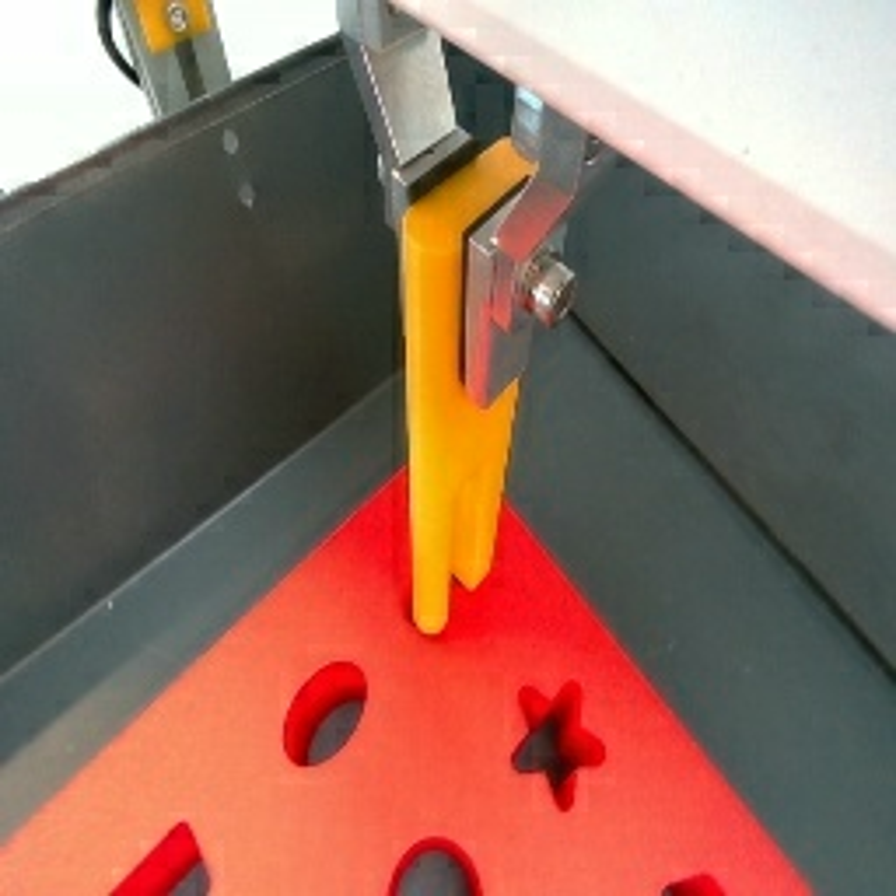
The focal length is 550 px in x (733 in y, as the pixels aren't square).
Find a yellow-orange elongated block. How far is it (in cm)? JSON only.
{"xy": [460, 449], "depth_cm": 16.6}
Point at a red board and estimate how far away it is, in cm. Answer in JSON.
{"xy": [442, 722], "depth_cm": 22.2}
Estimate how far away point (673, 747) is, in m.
0.219
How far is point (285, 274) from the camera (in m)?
0.286
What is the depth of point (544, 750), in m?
0.247
